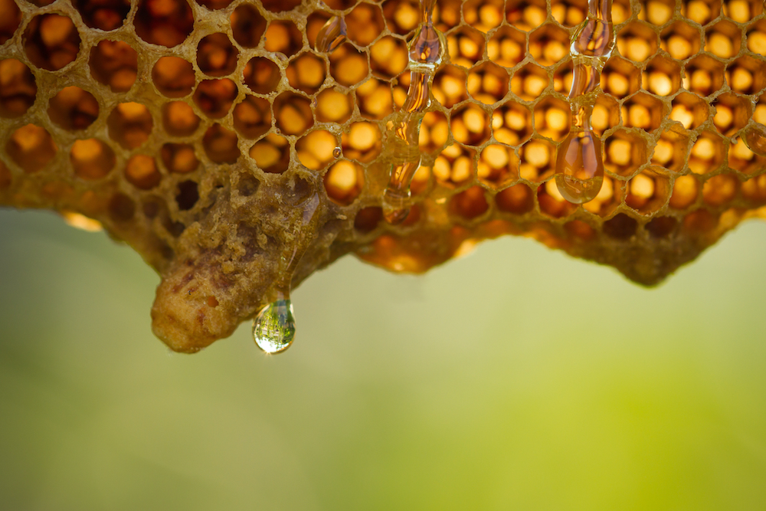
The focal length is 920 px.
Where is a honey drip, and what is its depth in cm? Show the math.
Pixel: (282, 308)
Edge pixels: (266, 352), (314, 194)
Apparent span = √((314 − 266)² + (352 − 194)²) = 165 px
Actual span ≈ 2.1 cm
Depth = focal length × actual span ÷ apparent span = 920 × 2.1 ÷ 165 = 11.7 cm
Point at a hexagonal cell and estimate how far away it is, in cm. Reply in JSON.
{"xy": [51, 41], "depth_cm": 11.4}
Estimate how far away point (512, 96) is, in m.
0.117
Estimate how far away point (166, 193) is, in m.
0.120
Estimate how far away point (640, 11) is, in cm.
11.6
